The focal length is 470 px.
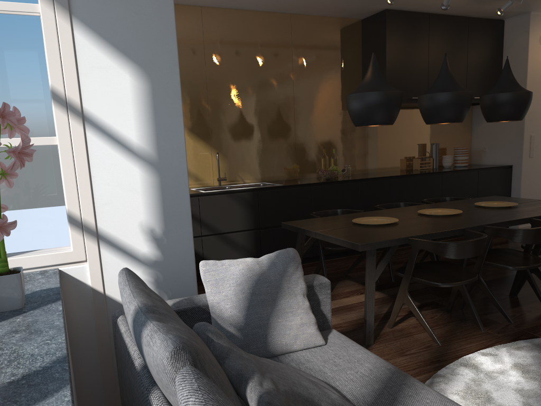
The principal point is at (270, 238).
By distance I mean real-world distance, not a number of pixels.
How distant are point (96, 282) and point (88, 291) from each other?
0.19ft

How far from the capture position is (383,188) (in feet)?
18.0

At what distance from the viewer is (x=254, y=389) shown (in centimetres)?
124

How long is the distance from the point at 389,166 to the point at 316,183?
1.73 meters

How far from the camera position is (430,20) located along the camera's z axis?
18.6 feet

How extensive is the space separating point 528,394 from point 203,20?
4.54 metres

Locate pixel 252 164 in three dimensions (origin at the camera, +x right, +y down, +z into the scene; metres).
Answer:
(-0.21, -0.87, 5.48)

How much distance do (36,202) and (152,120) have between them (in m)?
19.3

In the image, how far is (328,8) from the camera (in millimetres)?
5257

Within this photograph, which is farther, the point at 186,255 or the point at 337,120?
the point at 337,120

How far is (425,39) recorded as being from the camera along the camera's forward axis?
5674mm

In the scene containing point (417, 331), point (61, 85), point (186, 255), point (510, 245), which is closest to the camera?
point (61, 85)

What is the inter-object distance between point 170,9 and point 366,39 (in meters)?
4.21

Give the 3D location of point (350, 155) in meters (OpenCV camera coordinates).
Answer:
(1.03, -1.06, 6.03)

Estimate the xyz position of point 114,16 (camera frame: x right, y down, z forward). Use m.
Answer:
(-0.68, -0.97, 2.04)

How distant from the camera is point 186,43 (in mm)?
4941

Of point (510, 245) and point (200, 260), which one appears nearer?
point (200, 260)

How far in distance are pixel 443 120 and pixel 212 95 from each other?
2.58 m

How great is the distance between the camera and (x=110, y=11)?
203 cm

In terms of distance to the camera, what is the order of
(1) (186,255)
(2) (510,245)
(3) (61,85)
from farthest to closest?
1. (2) (510,245)
2. (1) (186,255)
3. (3) (61,85)

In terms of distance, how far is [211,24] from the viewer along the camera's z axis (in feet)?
16.5

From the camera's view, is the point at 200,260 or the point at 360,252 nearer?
the point at 200,260

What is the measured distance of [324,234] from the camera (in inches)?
129
